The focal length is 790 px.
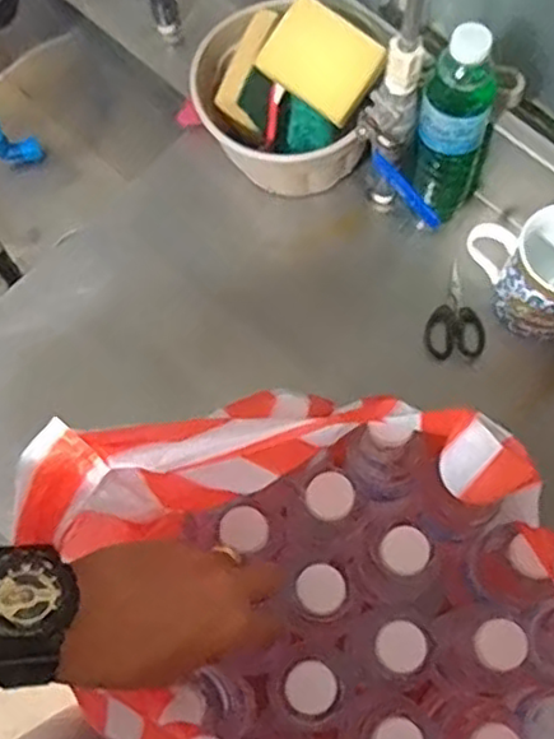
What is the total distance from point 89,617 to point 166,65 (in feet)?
2.293

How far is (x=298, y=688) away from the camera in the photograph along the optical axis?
1.544ft

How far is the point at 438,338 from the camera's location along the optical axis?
75.4 centimetres

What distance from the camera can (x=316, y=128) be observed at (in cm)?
76.1

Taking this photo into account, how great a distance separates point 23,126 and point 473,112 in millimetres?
832

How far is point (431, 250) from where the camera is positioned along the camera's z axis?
827 mm

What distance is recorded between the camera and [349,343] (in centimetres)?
87.3

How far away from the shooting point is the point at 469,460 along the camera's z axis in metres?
0.437

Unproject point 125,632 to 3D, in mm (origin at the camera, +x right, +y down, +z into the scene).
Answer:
(-78, 136, 401)

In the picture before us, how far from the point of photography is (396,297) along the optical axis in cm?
85.2

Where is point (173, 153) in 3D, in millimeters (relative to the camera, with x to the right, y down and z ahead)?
(-100, -210, 806)

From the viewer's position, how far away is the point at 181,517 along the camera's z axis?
19.59 inches

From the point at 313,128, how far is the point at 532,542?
450 mm

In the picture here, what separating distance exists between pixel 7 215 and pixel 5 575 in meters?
0.959

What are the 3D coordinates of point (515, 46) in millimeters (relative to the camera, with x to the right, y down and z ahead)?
(226, -303, 766)

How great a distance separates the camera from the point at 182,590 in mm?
410

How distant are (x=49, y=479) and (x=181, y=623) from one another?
10.3cm

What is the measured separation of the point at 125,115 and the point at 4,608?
0.992 m
